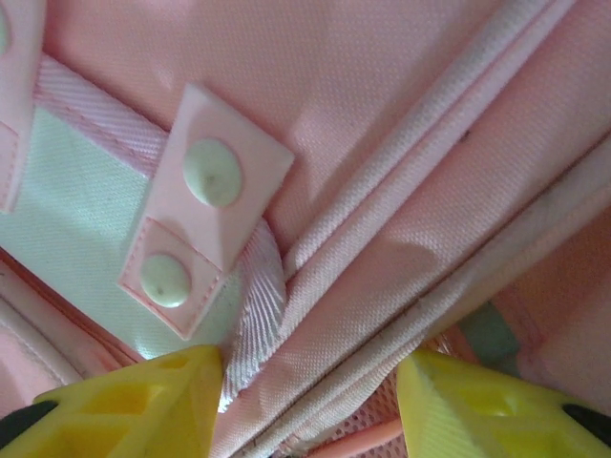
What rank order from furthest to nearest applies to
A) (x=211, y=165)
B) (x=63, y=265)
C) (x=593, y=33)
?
(x=63, y=265)
(x=211, y=165)
(x=593, y=33)

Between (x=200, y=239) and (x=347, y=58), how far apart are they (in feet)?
0.158

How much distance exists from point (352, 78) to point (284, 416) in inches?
3.11

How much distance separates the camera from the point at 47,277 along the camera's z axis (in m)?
0.108

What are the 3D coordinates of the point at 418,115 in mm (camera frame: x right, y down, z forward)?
(20, -19, 63)

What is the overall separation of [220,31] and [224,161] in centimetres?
2.5

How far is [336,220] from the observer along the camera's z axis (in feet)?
0.241

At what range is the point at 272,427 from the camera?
95mm

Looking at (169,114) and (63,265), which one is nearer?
(169,114)

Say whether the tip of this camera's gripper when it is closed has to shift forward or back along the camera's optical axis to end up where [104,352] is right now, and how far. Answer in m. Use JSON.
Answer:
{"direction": "forward", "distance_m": 0.026}

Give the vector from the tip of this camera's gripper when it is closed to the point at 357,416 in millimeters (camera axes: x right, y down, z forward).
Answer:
(13, 16, 4)

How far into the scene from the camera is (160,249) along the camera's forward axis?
0.288 ft

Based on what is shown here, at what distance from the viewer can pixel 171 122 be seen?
82mm

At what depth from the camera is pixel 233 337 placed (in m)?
0.088

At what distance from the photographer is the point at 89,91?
0.085 meters

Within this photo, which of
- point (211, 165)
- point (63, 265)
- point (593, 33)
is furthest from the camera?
point (63, 265)

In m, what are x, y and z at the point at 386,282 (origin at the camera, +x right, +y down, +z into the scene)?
(0.016, 0.011, 0.074)

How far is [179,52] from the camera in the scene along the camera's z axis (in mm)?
76

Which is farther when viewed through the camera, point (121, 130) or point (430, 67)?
point (121, 130)

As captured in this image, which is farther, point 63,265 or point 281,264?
point 63,265

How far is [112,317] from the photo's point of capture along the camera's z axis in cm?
10.4

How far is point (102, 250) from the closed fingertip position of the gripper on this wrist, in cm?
6.1

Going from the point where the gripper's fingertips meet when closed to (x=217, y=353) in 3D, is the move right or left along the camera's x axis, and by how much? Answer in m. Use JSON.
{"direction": "left", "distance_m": 0.022}

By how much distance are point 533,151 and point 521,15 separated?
0.020 metres

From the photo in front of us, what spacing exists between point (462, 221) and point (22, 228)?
0.113 meters

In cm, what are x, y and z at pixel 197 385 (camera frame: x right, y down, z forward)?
(-2.2, 3.2, 7.6)
